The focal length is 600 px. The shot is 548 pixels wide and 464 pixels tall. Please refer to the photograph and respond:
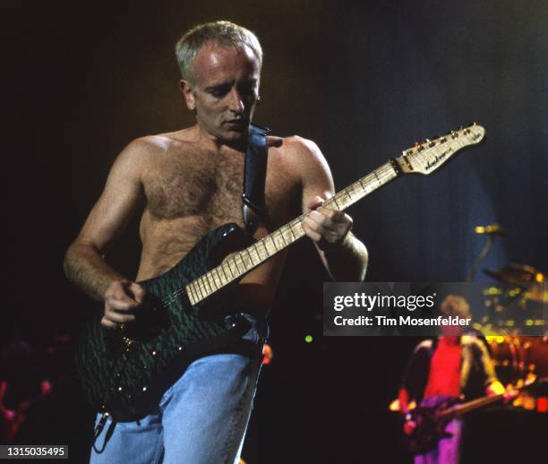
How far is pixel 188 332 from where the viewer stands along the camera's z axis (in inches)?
88.4

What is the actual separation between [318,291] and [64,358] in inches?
137

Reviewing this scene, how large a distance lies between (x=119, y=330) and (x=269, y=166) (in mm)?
935

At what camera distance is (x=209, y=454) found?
2.07 metres

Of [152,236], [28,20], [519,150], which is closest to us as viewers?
[152,236]

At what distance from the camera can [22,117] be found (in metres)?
6.07

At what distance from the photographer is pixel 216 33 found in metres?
2.66

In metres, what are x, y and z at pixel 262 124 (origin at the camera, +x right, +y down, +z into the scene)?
(-0.12, -1.16, 6.44)

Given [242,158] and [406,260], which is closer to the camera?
[242,158]

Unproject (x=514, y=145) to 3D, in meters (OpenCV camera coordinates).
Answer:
(2.89, -1.04, 7.20)

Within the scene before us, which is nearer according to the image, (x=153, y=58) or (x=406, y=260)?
(x=153, y=58)

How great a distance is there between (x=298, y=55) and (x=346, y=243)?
4.45 metres

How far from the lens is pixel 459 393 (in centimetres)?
590

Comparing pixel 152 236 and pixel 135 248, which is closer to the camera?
pixel 152 236

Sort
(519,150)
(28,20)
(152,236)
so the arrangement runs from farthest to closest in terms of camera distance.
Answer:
(519,150), (28,20), (152,236)

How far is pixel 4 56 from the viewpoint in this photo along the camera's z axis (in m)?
5.81

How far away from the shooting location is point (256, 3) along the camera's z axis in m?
5.92

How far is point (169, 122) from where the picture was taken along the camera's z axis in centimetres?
629

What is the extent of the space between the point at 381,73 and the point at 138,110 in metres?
2.71

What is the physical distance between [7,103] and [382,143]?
13.4ft

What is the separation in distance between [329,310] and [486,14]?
12.2 feet

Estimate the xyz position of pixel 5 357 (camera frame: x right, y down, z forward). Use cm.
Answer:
(-274, 128, 610)

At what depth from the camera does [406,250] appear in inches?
320
